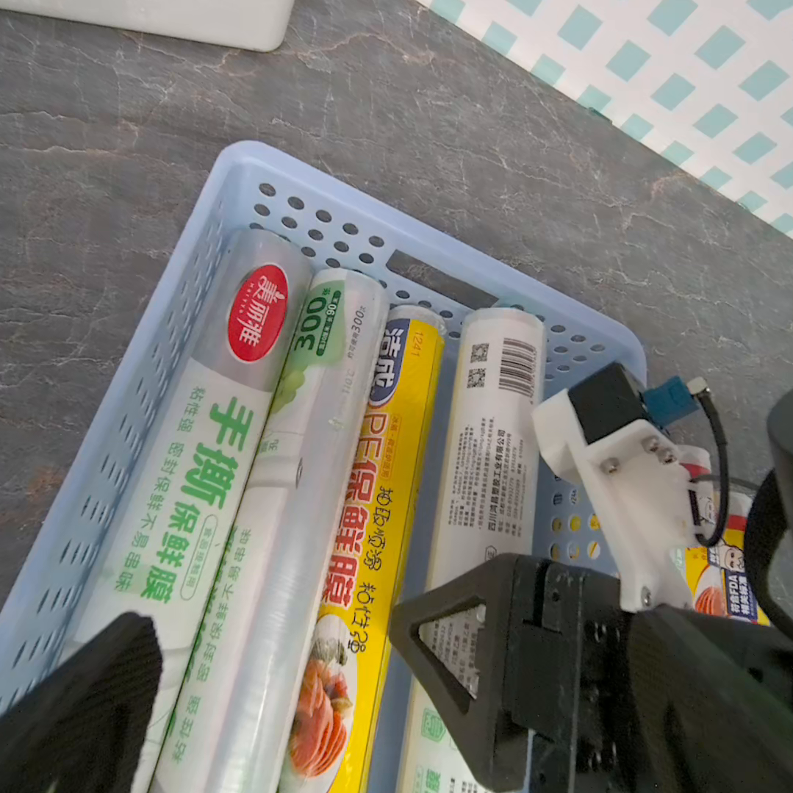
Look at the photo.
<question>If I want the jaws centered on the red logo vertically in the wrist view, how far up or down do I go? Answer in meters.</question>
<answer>0.004 metres up</answer>
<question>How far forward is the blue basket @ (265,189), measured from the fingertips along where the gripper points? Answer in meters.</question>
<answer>0.191 metres</answer>
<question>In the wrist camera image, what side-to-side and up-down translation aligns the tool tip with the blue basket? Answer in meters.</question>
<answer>0.059 metres left / 0.051 metres up</answer>
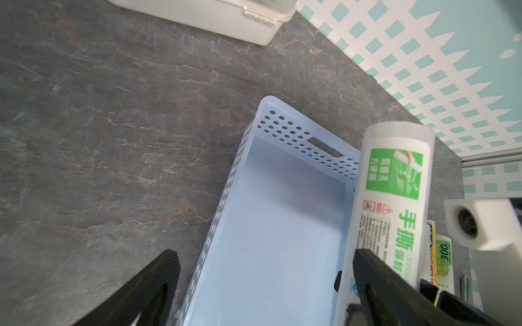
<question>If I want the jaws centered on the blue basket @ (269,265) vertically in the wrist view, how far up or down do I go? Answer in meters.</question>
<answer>0.164 metres down</answer>
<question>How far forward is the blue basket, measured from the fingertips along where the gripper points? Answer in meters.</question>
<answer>0.110 metres</answer>
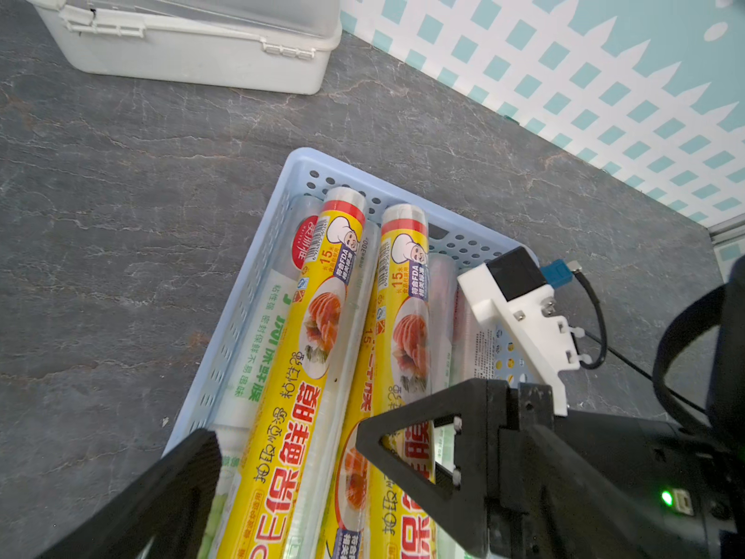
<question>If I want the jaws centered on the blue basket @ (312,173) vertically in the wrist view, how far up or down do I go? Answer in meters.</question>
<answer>0.036 metres up</answer>
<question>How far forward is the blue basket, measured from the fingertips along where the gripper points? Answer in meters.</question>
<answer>0.218 metres</answer>
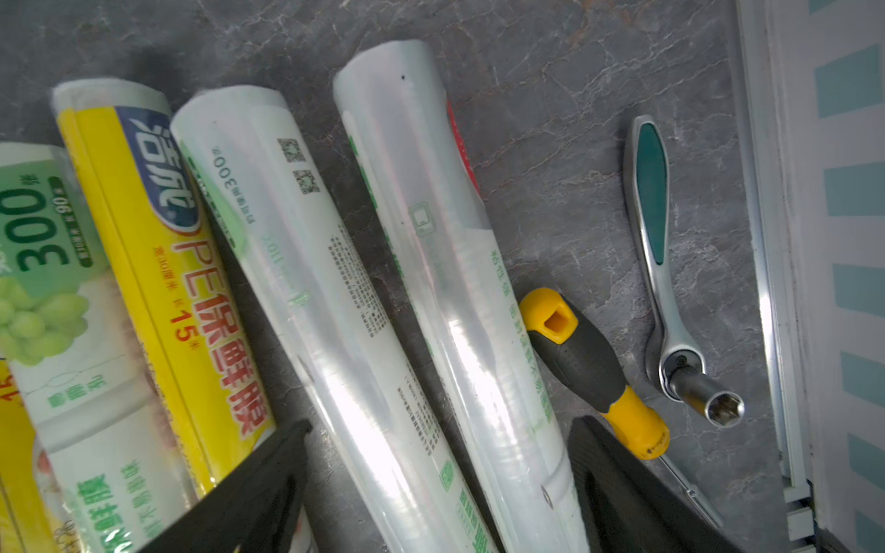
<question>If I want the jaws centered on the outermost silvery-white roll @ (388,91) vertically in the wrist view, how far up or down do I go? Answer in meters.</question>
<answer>0.092 metres up</answer>
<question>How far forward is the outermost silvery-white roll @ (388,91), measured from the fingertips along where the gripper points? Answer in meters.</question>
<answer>0.082 metres</answer>
